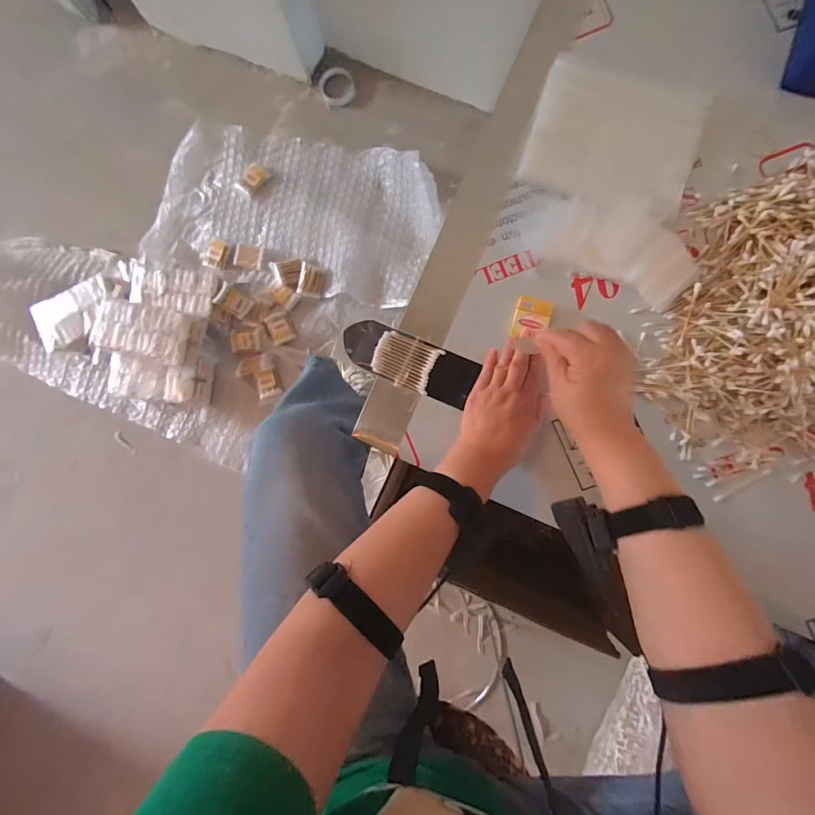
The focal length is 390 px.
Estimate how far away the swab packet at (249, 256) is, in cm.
96.3
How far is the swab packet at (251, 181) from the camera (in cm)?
95.9
